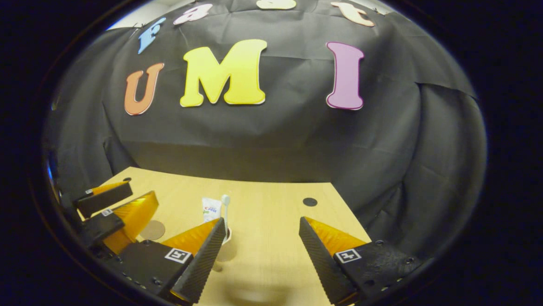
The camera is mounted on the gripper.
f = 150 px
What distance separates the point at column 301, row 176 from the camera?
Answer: 62.8 centimeters
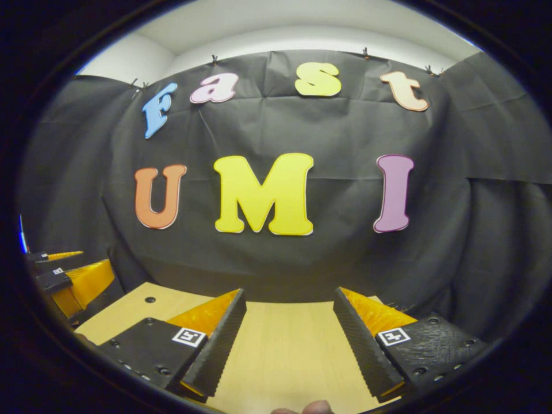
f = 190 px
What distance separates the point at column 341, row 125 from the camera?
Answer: 59.0 centimeters
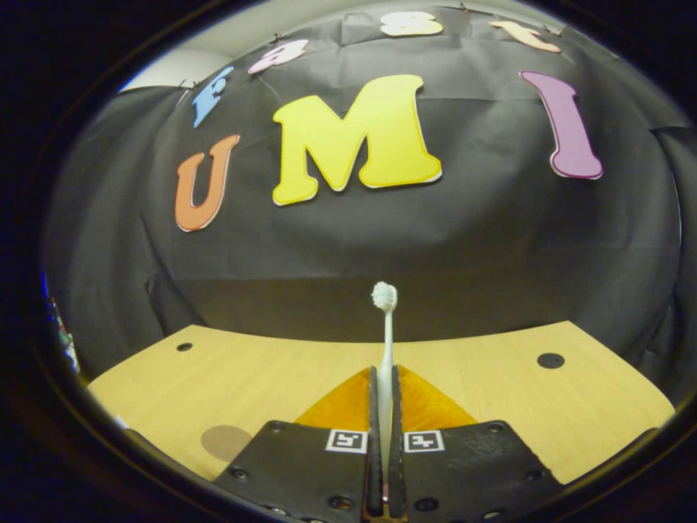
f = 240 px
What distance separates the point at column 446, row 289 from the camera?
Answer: 40.9 centimeters
